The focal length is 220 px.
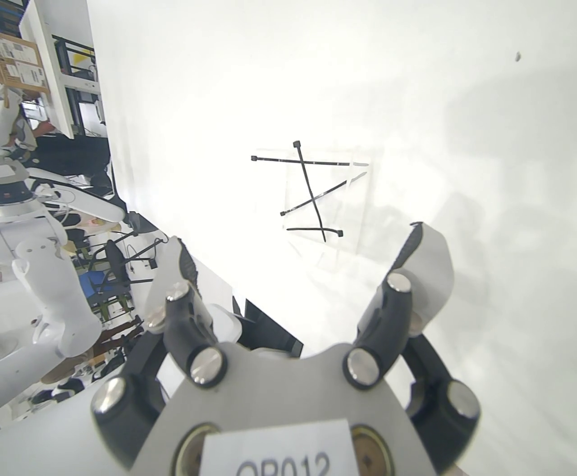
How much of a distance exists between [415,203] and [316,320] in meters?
0.163

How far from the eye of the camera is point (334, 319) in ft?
0.712

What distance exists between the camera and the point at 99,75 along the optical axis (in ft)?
1.611

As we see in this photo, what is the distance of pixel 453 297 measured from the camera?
14.7 cm

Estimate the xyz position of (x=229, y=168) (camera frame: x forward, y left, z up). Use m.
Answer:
(0.272, 0.083, 0.079)

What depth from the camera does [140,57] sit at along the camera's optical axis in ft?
1.157

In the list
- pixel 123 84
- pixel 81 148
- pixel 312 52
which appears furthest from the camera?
pixel 81 148

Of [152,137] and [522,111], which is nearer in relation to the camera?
[522,111]

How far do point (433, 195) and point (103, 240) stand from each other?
4308mm

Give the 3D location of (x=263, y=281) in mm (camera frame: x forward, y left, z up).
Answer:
(278, 38, -75)

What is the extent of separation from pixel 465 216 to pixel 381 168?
64 millimetres

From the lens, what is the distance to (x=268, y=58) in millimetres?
201

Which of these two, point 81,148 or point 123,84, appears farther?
point 81,148

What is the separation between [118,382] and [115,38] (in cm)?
61.5

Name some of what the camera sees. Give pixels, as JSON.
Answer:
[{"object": "clear sheet", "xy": [359, 212]}, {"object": "ties", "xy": [311, 194]}]

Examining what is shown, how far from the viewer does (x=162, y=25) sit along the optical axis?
0.294m

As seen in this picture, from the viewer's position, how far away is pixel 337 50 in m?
0.161

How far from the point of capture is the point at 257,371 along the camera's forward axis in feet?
0.197
